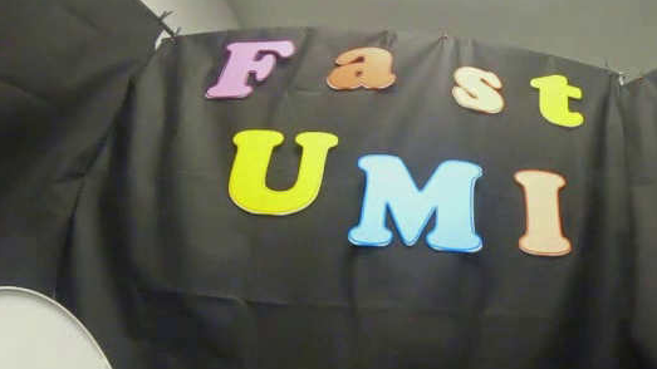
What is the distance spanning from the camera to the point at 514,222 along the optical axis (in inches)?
44.33

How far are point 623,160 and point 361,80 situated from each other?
96.0 centimetres

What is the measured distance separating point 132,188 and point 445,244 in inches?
39.56

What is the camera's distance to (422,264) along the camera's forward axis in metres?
1.087

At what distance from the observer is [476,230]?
3.693ft

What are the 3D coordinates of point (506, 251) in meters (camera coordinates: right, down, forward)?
(0.509, 0.207, 1.088)

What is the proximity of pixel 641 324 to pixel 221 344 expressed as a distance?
117.2cm

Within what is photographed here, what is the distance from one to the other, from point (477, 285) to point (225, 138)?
0.963 meters

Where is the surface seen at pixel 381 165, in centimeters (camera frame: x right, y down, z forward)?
(15.6, -6.9, 125.3)

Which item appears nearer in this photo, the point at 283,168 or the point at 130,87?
the point at 283,168

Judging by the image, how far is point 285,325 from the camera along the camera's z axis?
104.4 centimetres

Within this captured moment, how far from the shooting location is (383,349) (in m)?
0.980

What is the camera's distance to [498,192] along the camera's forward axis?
1179 mm

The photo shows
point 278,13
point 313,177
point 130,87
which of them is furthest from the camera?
point 278,13

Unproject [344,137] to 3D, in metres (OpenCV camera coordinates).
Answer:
(0.046, -0.175, 1.329)

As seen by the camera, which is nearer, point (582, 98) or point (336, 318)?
point (336, 318)

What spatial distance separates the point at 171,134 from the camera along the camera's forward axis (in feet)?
4.503

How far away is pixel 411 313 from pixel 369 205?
374 millimetres

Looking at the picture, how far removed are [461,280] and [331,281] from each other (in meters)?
0.362

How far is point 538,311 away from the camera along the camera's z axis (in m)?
0.996

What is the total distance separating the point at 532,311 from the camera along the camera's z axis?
998mm

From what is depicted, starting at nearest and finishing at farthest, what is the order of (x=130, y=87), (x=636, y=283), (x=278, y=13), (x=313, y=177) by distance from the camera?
(x=636, y=283) < (x=313, y=177) < (x=130, y=87) < (x=278, y=13)

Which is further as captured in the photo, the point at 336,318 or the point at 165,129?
the point at 165,129
